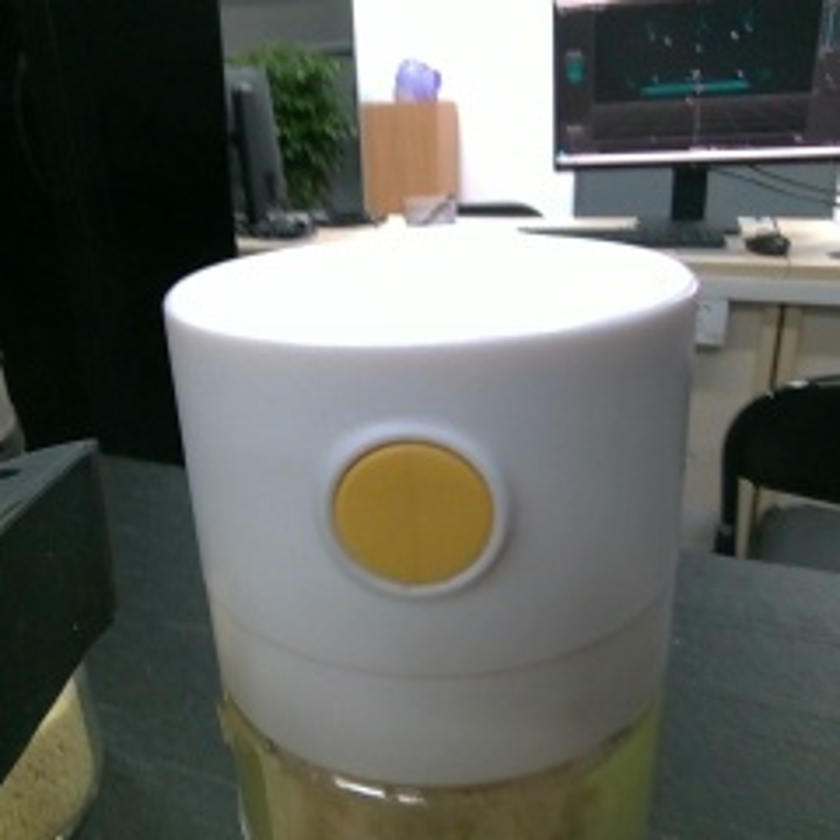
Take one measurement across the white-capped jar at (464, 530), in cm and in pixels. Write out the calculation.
True size: about 5.1 cm
Edges: (197, 530), (677, 530)
Size in the image = 677 - 197 = 480 px
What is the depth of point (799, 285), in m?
1.28
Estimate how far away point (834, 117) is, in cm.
148.5
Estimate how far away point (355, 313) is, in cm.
7.0
